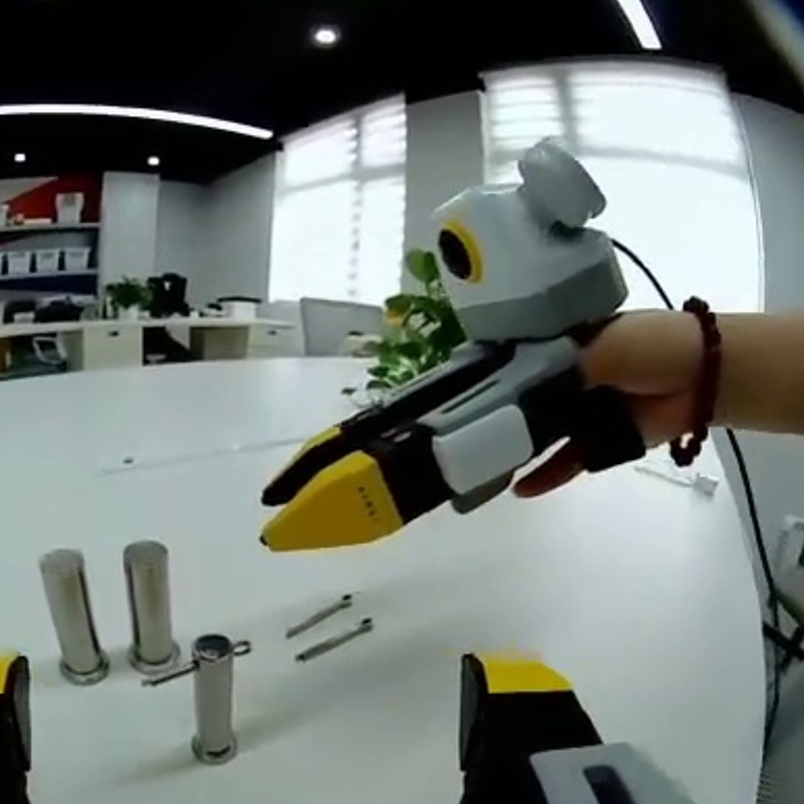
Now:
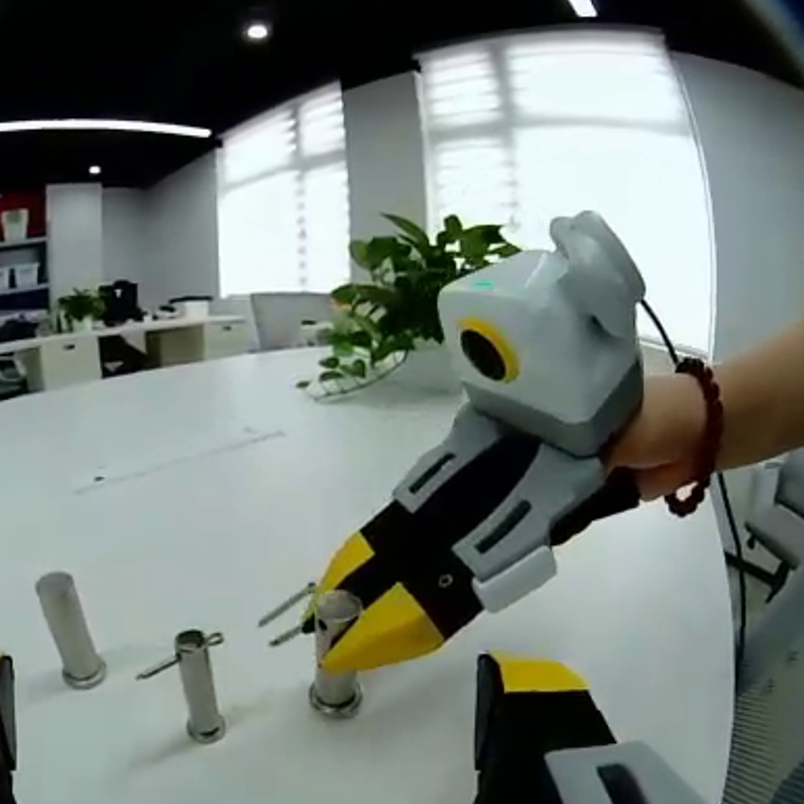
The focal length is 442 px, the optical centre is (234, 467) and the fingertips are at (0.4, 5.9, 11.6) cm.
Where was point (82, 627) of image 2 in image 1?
[86, 617]
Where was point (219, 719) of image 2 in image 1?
[231, 738]
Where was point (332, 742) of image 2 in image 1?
[341, 770]
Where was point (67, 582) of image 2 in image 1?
[76, 562]
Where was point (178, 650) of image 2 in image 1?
[195, 657]
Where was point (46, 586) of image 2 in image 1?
[52, 564]
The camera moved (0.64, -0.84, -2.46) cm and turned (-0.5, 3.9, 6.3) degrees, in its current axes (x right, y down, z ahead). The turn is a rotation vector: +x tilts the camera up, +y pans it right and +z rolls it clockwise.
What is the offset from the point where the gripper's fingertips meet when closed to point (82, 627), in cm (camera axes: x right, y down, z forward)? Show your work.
Match in image 1: (86, 617)
Lens distortion: too large to triangulate
Estimated depth ≈ 20.1 cm
Right of the camera ≈ -7.6 cm
Down from the camera ≈ 8.0 cm
From the fingertips = (right, down, depth) - fingertips = (-7.6, 8.0, 20.1) - (0.4, 5.9, 11.6) = (-8.0, 2.1, 8.5) cm
Between the fingers? no
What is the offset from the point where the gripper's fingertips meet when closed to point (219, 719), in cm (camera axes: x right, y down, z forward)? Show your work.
Match in image 1: (231, 738)
Lens distortion: too large to triangulate
Estimated depth ≈ 18.0 cm
Right of the camera ≈ -0.7 cm
Down from the camera ≈ 11.7 cm
From the fingertips = (right, down, depth) - fingertips = (-0.7, 11.7, 18.0) - (0.4, 5.9, 11.6) = (-1.1, 5.8, 6.4) cm
Between the fingers? no
